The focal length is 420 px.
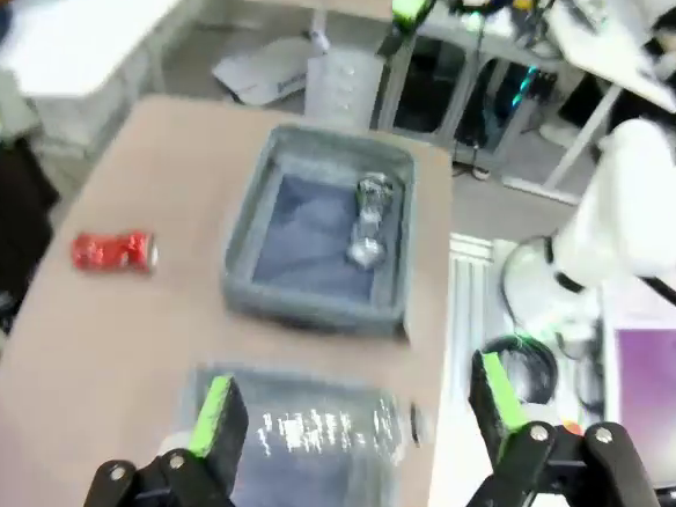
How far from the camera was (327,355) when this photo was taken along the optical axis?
514mm

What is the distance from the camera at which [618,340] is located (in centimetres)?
67.2

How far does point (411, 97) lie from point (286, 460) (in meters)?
1.617

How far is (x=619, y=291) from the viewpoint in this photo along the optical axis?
724 millimetres

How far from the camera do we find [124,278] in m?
0.525

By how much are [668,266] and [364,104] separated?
1.558 metres

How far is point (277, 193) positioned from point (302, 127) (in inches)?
4.18

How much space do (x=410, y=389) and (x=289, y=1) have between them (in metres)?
1.354

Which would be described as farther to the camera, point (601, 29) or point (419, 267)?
point (601, 29)

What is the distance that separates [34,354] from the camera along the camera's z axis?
0.446 metres

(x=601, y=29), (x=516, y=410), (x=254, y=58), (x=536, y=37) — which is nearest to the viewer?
(x=516, y=410)

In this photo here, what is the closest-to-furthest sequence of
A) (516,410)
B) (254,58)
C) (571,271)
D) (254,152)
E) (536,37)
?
(516,410) → (571,271) → (254,152) → (536,37) → (254,58)

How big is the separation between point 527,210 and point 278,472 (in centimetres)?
169.9

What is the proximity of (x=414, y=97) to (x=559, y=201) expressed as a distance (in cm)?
86.9

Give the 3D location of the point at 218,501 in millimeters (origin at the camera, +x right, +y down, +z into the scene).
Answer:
(-27, 56, 80)

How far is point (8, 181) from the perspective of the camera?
0.689 metres

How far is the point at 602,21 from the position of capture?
163.3cm

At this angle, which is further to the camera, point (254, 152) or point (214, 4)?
point (214, 4)

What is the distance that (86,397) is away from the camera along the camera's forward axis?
0.434m

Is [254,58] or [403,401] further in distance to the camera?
[254,58]

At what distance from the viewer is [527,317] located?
2.242 feet

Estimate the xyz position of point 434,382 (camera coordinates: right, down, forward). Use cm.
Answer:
(12.5, 16.7, 51.6)

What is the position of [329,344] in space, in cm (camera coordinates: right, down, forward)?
(-1.1, 11.5, 52.2)
